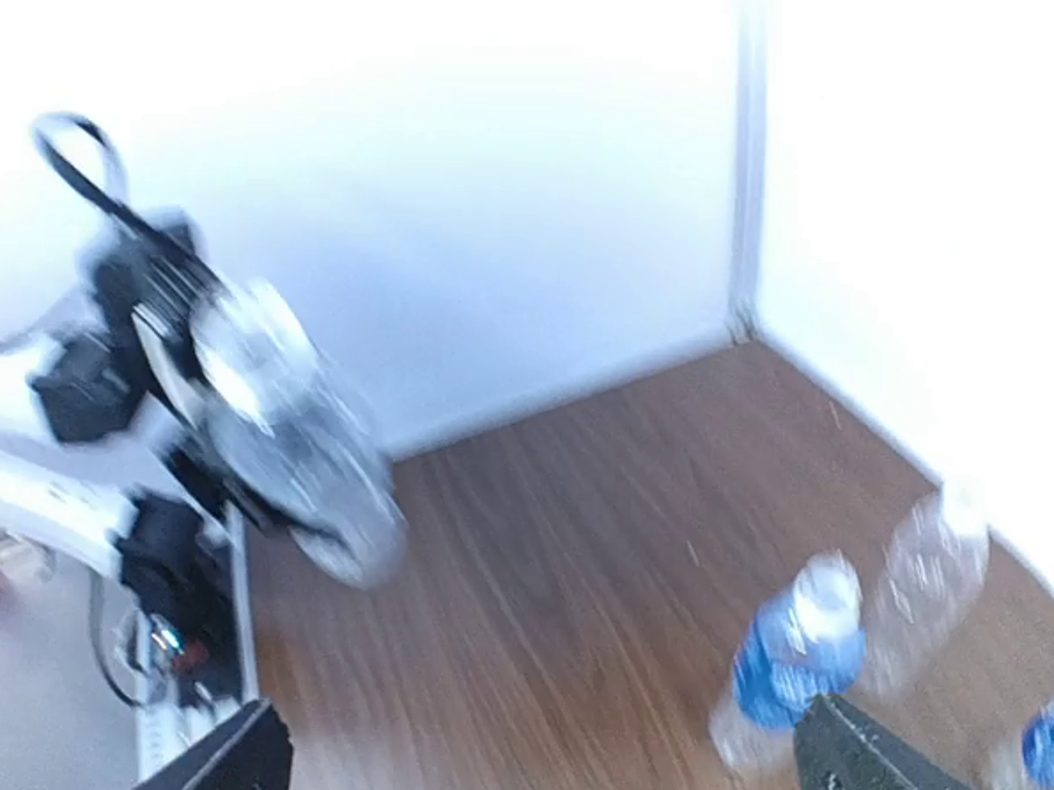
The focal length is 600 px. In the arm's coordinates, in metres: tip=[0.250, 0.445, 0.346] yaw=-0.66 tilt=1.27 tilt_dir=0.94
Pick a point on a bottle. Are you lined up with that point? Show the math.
Bottle: at (930, 583)
Where the gripper would land if it went straight down: below the image
Offset right in the image ~ 0.220 m
Offset up in the image ~ 0.131 m
Image right, in the arm's axes = (cos(yaw), sin(yaw)) = (cos(-0.66), sin(-0.66)) = (0.790, -0.613)
Image up, in the arm's axes = (-sin(yaw), cos(yaw)) = (0.613, 0.790)
Move = offset right * image right + offset up * image up = 0.220 * (0.790, -0.613) + 0.131 * (0.613, 0.790) = (0.254, -0.031) m
Target = tip + move = (0.250, 0.445) + (0.254, -0.031) = (0.504, 0.414) m
Length of the move = sqrt(0.254**2 + (-0.031)**2) = 0.256 m
Lined up (within 0.02 m)? 0.256 >= 0.02, so no
